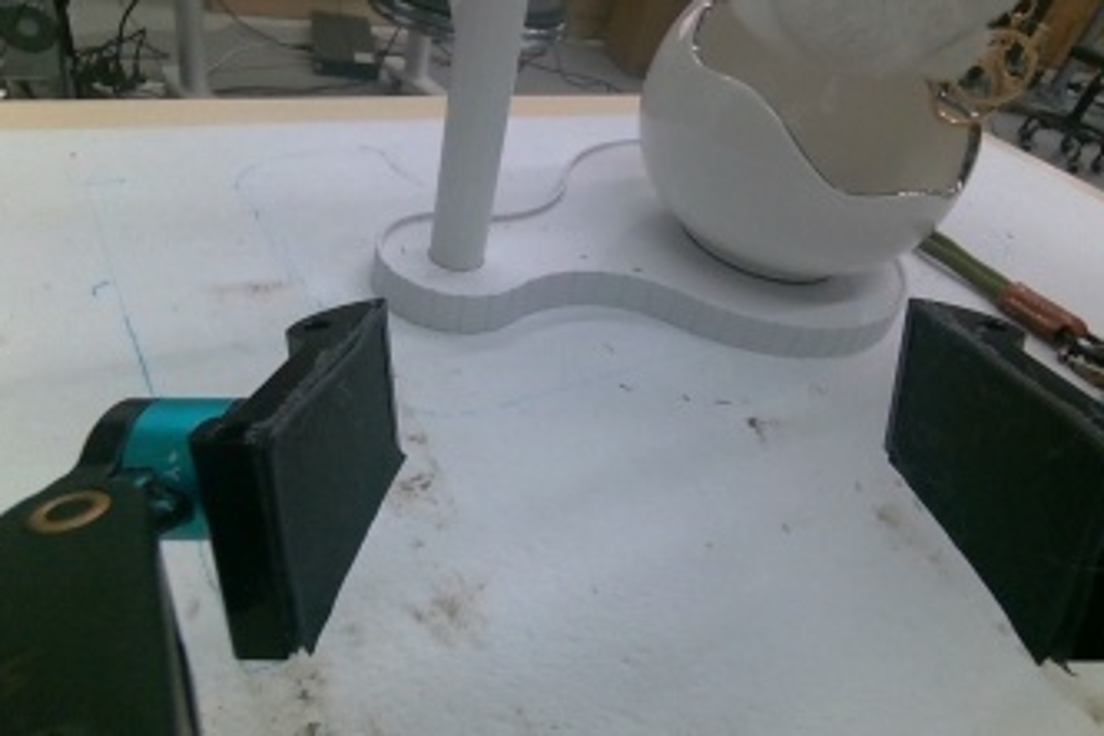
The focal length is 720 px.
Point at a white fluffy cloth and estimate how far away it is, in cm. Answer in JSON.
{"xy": [876, 4], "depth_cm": 23.8}
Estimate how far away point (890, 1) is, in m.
0.24
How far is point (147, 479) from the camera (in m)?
0.07
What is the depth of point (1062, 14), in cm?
358.0
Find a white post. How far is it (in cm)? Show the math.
Location: (489, 14)
Edge pixels: (448, 98), (507, 108)
Apparent size = √((507 - 448)² + (108 - 98)²) = 60 px
True size ≈ 1.9 cm
Distance = focal length · true size / apparent size = 720 · 1.9 / 60 = 22.8 cm
